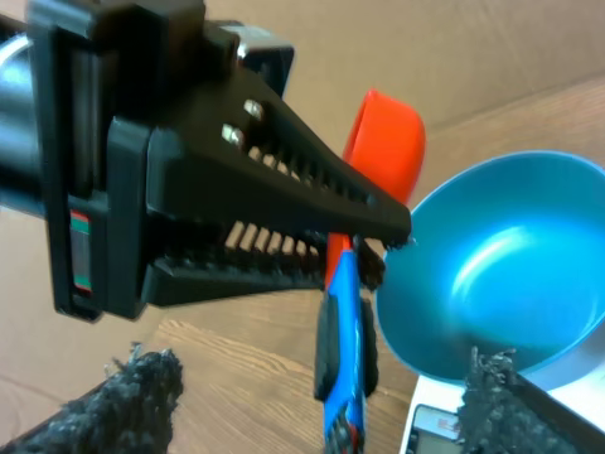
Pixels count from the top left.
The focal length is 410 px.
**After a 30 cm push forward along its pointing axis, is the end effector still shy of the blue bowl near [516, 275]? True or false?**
false

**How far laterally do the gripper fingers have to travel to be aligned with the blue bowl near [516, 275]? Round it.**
right: 14 cm

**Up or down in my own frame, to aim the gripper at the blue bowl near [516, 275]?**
down

